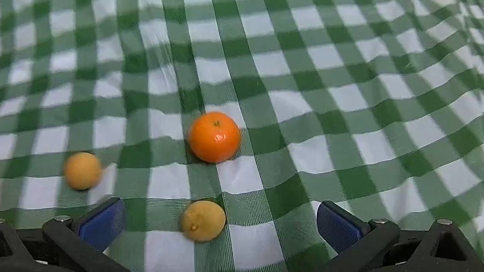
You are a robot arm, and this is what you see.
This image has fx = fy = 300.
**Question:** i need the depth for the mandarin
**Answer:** 8.3 inches

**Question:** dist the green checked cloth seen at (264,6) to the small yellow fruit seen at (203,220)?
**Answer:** 10.0 inches

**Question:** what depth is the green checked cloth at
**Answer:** 12.6 inches

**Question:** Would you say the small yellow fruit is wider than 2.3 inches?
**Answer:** No

